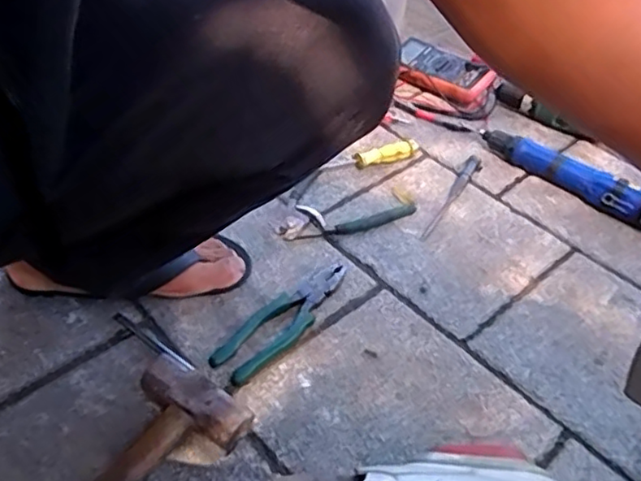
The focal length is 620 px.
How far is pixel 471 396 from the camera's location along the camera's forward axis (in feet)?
2.14

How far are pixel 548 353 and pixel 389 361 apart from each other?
18.2cm

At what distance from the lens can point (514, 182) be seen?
0.92 m

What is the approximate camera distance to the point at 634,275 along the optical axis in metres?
0.79

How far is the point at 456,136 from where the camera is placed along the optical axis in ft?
3.21

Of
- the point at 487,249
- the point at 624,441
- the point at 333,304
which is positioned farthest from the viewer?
the point at 487,249

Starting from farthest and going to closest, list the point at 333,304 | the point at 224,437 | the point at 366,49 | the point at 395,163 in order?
the point at 395,163 → the point at 333,304 → the point at 224,437 → the point at 366,49

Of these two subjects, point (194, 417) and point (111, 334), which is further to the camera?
point (111, 334)

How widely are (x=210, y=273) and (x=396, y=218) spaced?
0.27 meters

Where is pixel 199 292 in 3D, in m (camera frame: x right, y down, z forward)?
(-0.135, 0.056, 0.689)

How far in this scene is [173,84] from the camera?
1.320ft

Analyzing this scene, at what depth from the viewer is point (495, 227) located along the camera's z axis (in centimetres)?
84.0

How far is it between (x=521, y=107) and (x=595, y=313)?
1.373 ft

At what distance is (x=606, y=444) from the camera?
24.66 inches

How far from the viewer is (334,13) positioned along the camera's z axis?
37.6 cm

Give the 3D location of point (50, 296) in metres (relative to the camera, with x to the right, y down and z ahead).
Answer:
(-0.299, 0.062, 0.681)

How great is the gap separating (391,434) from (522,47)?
0.43 m

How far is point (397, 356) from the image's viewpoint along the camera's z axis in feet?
2.23

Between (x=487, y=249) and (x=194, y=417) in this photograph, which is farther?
(x=487, y=249)

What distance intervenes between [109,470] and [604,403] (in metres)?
0.49

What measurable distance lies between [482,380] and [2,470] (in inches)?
18.39

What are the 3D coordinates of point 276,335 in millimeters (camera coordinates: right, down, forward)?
(-49, 103, 683)

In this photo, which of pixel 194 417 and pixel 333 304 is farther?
pixel 333 304
